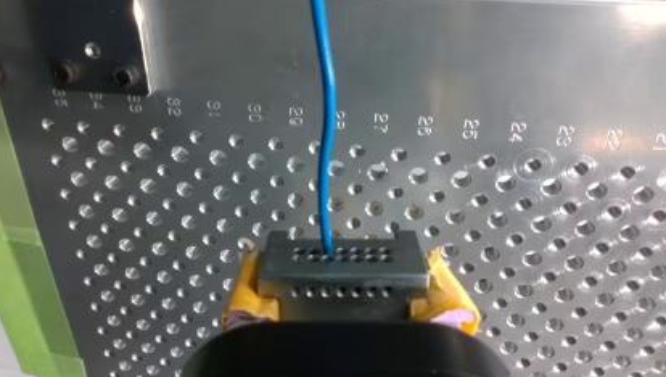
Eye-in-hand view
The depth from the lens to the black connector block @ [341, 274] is 4.7 inches.
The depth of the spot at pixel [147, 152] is 9.8 inches.
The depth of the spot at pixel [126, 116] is 9.5 inches.
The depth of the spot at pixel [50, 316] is 12.4 inches.
